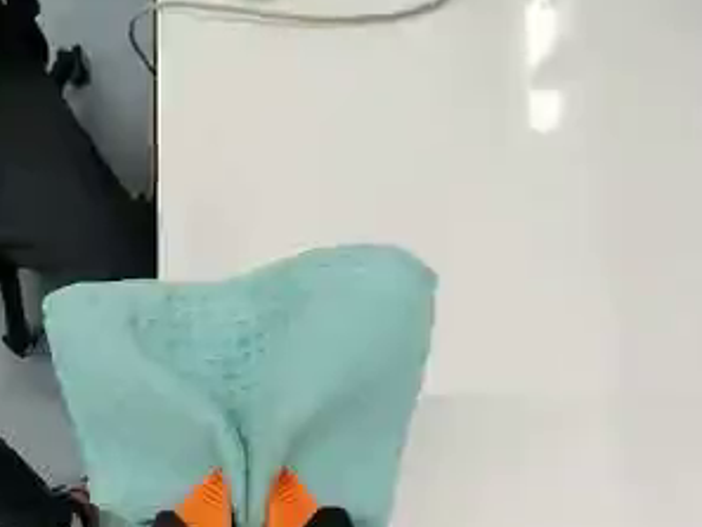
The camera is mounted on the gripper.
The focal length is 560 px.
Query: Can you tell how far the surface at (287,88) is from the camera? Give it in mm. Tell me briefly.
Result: 454 mm, roughly.
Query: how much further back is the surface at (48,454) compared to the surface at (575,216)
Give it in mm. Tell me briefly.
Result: Roughly 602 mm.
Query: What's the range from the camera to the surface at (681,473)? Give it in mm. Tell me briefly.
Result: It's roughly 397 mm from the lens.
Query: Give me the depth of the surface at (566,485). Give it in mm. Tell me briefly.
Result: Depth: 386 mm.
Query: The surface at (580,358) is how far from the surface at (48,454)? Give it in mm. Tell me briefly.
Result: approx 1059 mm
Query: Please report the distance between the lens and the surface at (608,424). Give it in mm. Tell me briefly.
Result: Estimated at 403 mm.
